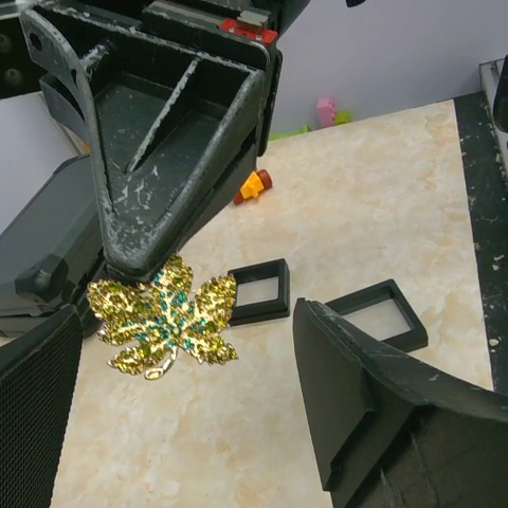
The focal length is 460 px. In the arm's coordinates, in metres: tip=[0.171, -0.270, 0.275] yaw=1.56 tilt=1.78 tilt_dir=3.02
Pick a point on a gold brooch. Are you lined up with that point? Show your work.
Gold brooch: pixel (149, 314)
Where the gripper would land, going straight down: (192, 313)
Error right in the picture ≈ -0.005 m
Error up in the picture ≈ -0.014 m
Picture right, in the arm's axes = (cos(yaw), sin(yaw)) = (cos(1.56), sin(1.56)) = (0.011, 1.000)
Picture up, in the arm's axes = (-sin(yaw), cos(yaw)) = (-1.000, 0.011)
Move = error right × picture right + error up × picture up = -0.005 × (0.011, 1.000) + (-0.014) × (-1.000, 0.011) = (0.014, -0.005) m
Target = tip + move = (0.171, -0.270) + (0.014, -0.005) = (0.185, -0.275) m
Distance to move = √(0.014² + (-0.005)²) = 0.015 m
Lined up (within 0.02 m)? 0.015 < 0.02, so yes
